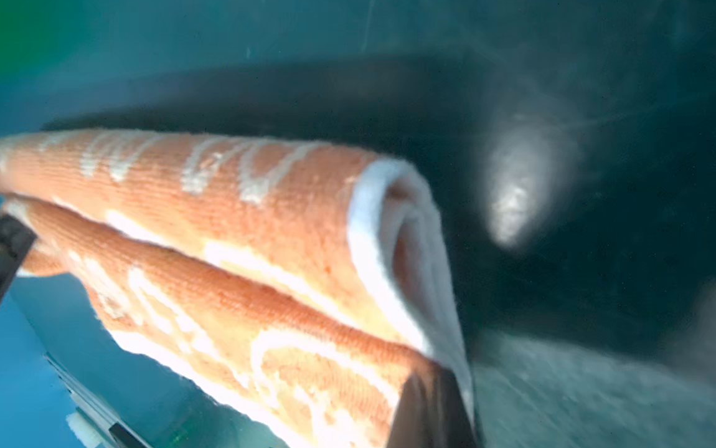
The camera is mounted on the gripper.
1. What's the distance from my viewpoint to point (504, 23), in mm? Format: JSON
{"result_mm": 61}
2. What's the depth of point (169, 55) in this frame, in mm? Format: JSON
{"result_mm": 125}
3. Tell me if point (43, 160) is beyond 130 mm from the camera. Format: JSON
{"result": true}
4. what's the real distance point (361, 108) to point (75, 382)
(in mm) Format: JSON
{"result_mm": 741}
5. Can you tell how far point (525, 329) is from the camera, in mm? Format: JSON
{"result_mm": 93}
